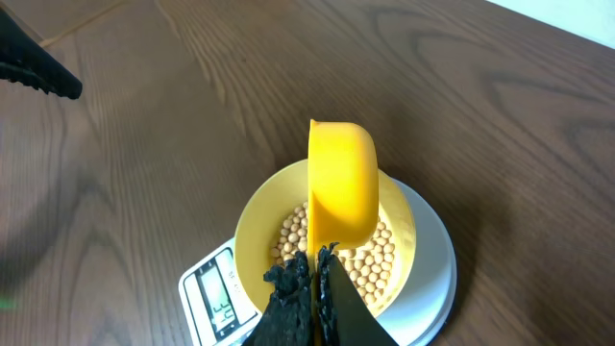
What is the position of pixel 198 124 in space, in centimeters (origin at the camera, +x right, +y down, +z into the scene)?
(-14.3, -6.3, 41.9)

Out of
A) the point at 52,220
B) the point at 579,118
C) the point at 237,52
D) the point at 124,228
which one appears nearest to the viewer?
the point at 579,118

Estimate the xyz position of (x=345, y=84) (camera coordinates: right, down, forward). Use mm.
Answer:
(51, -108, 387)

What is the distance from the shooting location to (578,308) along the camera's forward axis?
0.212m

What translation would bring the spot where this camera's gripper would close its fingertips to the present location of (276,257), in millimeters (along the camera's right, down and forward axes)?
(-21, 31, 144)

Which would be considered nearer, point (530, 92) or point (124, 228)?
point (530, 92)

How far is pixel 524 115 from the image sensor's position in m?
0.299

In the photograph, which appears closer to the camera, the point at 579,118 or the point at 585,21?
the point at 579,118

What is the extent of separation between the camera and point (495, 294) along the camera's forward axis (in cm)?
22.9

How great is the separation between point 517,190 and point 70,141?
1.932 ft

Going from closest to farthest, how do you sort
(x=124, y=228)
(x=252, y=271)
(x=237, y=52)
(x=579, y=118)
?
(x=252, y=271), (x=579, y=118), (x=124, y=228), (x=237, y=52)

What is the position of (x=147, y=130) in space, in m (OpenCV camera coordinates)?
(-0.224, -0.058, 0.442)

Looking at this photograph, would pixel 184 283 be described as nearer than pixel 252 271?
No

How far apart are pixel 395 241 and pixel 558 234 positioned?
5.28 inches

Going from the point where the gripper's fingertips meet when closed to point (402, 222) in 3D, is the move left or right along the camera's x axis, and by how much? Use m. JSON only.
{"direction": "right", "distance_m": 0.061}

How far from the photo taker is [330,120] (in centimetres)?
36.1

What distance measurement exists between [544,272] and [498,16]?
1.016 feet

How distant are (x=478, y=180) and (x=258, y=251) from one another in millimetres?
201

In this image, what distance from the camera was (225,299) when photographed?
0.866 feet

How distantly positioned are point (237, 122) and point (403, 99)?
20.4cm

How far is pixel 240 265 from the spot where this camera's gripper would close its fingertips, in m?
0.125

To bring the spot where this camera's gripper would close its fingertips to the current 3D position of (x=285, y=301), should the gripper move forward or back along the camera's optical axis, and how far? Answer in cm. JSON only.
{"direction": "back", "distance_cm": 2.2}

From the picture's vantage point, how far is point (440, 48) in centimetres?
37.6

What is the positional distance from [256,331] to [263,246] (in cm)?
17.9

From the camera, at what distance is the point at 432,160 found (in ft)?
0.983

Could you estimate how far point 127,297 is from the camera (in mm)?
309

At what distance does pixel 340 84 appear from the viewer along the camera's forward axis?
0.389 m
